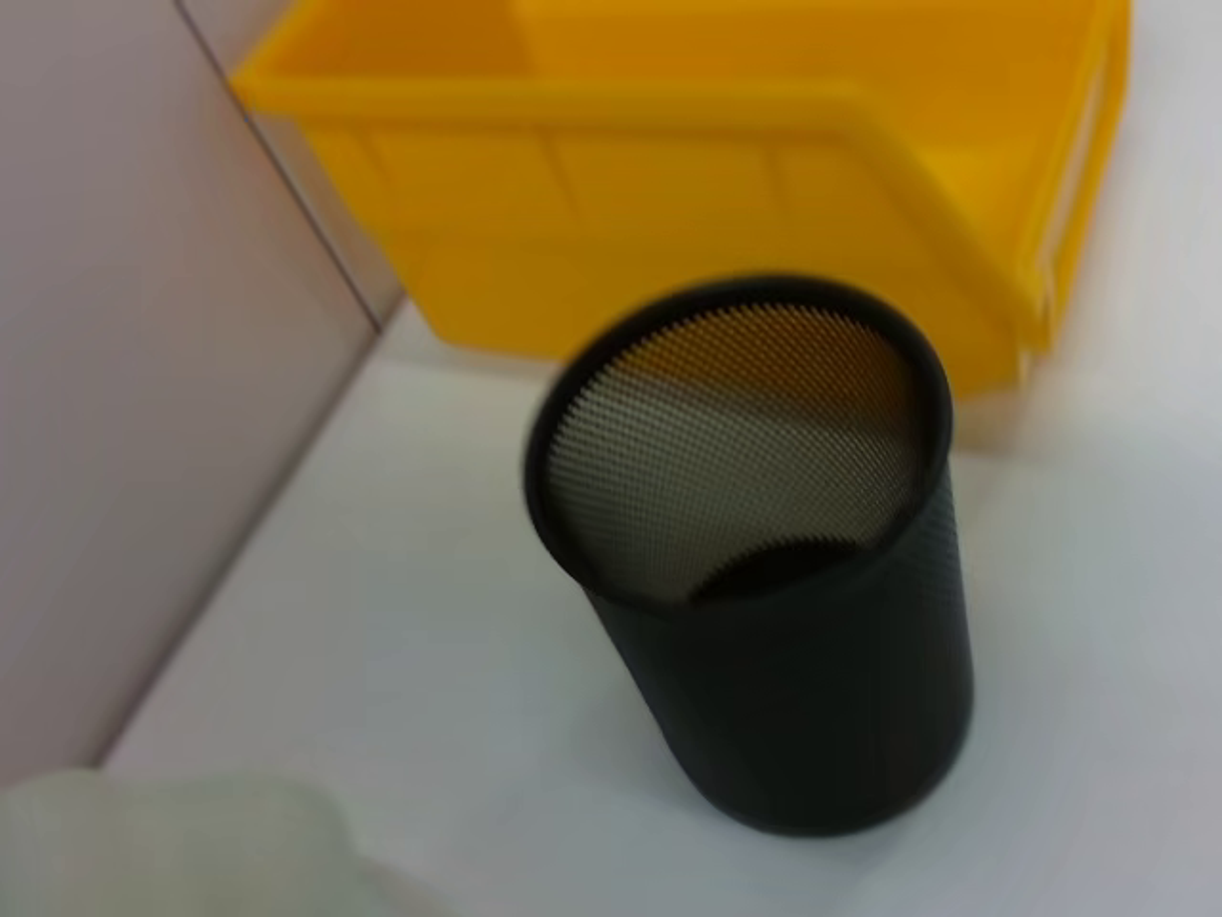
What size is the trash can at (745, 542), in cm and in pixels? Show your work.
True size ≈ 12.6 cm
Edges: (726, 284), (767, 828)
Apparent size = √((767 − 726)² + (828 − 284)²) = 546 px
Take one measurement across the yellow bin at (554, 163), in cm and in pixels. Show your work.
True size ≈ 21.9 cm
Edges: (344, 196), (1095, 196)
Apparent size = 1095 − 344 = 751 px
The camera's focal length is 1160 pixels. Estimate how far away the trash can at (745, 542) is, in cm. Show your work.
Distance = focal length × true size / apparent size = 1160 × 12.6 / 546 = 26.8 cm
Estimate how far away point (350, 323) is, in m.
0.426
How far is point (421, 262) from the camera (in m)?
0.375
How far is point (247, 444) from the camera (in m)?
0.389
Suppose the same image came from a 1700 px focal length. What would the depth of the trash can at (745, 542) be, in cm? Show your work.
Distance = focal length × true size / apparent size = 1700 × 12.6 / 546 = 39.2 cm
